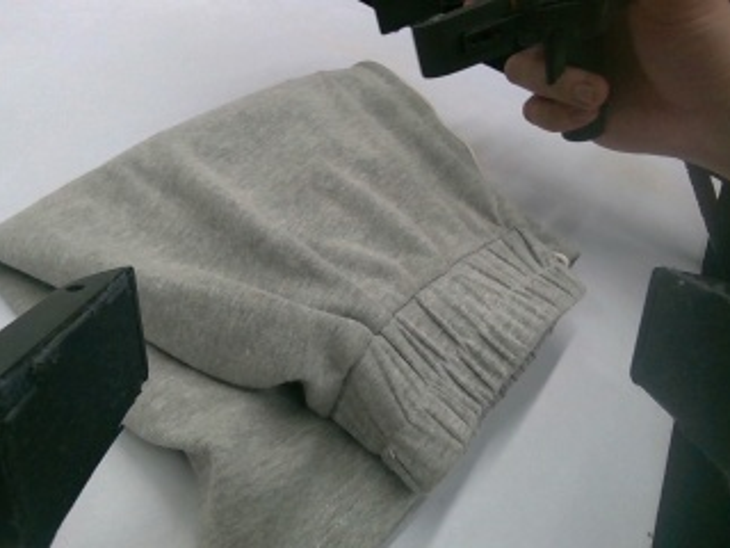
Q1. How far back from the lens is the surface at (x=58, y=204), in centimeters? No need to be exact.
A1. 19

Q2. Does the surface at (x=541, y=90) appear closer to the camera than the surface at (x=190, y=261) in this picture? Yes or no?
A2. No

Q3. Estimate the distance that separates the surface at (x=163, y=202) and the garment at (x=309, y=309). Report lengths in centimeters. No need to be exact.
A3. 9

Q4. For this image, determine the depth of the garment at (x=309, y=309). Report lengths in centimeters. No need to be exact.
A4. 18

